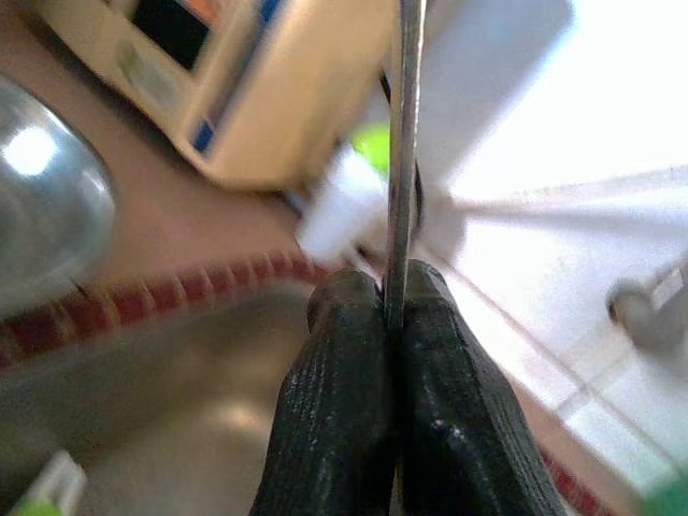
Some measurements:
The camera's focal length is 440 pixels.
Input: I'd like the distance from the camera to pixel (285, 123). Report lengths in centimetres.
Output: Approximately 28.2 cm.
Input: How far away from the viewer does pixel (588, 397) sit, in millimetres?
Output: It's about 356 mm away.
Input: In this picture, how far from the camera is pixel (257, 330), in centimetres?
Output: Roughly 29.1 cm.
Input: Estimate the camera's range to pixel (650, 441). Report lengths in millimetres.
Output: It's about 342 mm away.
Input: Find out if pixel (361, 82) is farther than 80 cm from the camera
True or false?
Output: false
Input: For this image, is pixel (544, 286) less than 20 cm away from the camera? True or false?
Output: false
